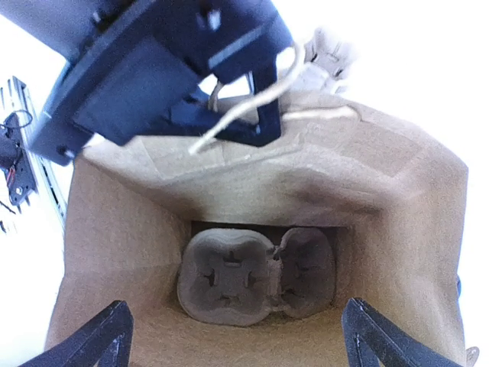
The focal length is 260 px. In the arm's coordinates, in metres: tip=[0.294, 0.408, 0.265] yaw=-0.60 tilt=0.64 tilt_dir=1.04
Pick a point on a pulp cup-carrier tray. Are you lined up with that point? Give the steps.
Pulp cup-carrier tray: at (256, 275)
Going straight down, the gripper lands at: (247, 260)
Offset right in the picture ≈ 0.009 m
Offset up in the picture ≈ -0.017 m
Picture right, in the arm's axes = (cos(yaw), sin(yaw)) = (cos(-0.60), sin(-0.60)) = (0.825, -0.565)
Picture up, in the arm's axes = (-sin(yaw), cos(yaw)) = (0.565, 0.825)
Move = offset right × picture right + offset up × picture up = 0.009 × (0.825, -0.565) + (-0.017) × (0.565, 0.825) = (-0.002, -0.019) m
New position = tip + move = (0.294, 0.408) + (-0.002, -0.019) = (0.292, 0.389) m
Length of the move = √((-0.002)² + (-0.019)²) = 0.019 m
Lined up (within 0.02 m)? 0.019 < 0.02, so yes
